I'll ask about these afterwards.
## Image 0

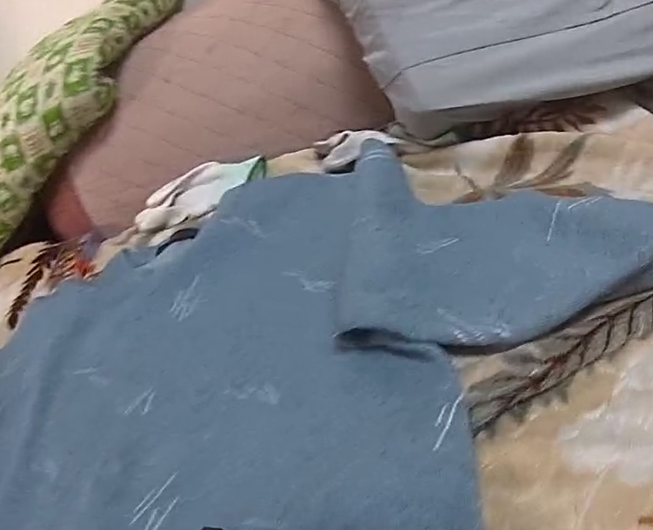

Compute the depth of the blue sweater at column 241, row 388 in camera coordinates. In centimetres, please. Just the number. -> 36.4
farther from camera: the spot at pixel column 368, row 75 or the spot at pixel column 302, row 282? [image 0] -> spot at pixel column 368, row 75
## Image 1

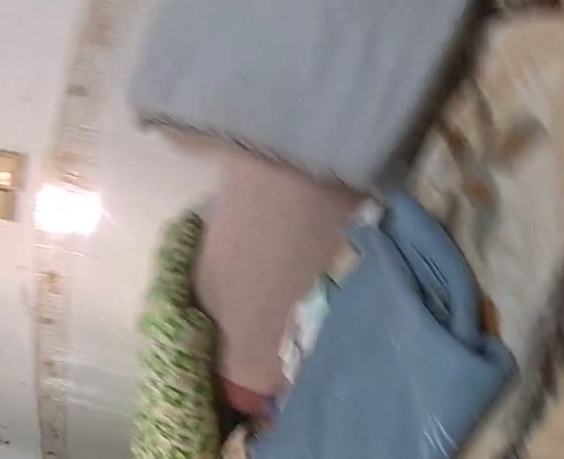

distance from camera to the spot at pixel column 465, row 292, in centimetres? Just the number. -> 32.0
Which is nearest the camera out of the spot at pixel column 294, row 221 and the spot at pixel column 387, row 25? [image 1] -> spot at pixel column 387, row 25
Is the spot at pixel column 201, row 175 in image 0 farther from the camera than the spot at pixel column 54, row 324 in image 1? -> No
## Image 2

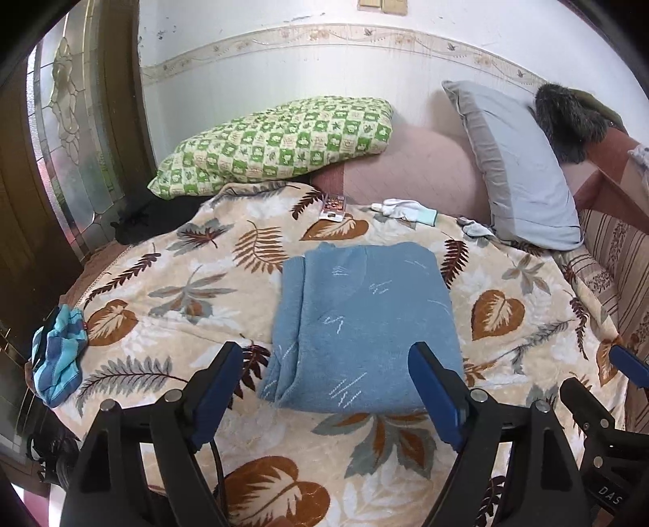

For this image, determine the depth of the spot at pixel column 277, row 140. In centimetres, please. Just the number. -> 55.5
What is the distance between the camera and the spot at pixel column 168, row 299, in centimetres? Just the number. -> 40.0
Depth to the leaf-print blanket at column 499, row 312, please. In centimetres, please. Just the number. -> 40.7
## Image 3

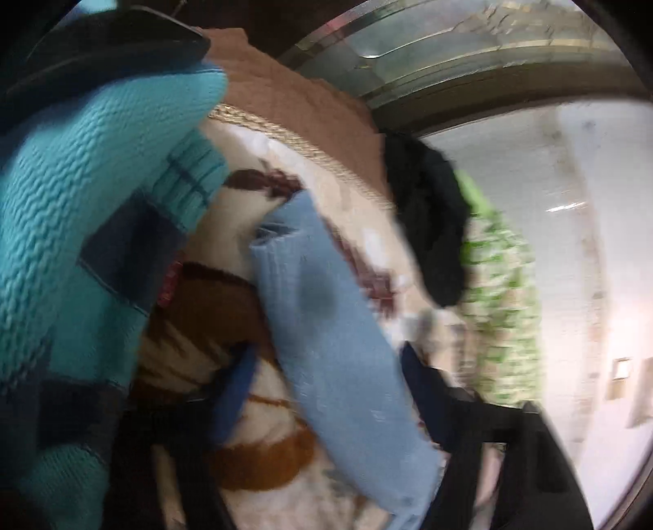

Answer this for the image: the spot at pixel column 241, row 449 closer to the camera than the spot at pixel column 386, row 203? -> Yes
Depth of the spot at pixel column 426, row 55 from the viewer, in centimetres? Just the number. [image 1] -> 40.1
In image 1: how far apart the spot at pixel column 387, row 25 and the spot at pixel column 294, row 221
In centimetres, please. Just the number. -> 31.4
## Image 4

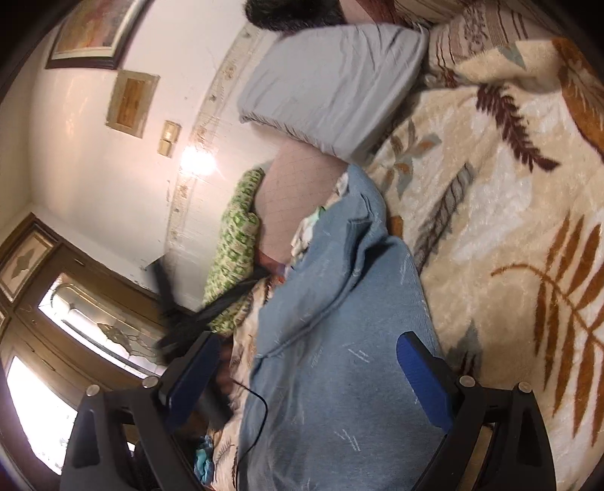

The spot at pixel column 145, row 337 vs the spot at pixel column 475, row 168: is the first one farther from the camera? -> Yes
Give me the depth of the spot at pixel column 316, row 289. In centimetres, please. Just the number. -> 45.2
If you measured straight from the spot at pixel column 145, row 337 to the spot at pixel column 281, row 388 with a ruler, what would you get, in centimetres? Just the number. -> 129.2
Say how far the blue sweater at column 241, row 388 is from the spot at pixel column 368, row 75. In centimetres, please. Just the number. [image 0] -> 38.4
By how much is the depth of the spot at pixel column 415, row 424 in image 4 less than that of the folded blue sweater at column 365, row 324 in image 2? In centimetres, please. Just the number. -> 19.3
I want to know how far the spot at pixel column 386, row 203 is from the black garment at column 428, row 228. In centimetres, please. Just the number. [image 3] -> 8.3
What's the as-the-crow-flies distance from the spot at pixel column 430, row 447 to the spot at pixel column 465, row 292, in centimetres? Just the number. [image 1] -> 12.2
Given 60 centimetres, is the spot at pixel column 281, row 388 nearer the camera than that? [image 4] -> Yes
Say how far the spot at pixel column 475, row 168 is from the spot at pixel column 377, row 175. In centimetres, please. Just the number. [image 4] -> 24.8
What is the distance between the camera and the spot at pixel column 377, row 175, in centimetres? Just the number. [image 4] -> 42.2
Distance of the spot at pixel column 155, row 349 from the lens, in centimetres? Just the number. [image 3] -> 8.8
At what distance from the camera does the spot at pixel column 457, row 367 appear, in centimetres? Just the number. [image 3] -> 49.1
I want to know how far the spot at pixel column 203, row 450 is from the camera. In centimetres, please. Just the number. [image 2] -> 22.7
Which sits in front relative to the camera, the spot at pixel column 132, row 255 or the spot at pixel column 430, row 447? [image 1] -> spot at pixel column 430, row 447
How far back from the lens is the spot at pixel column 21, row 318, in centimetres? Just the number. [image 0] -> 62.6
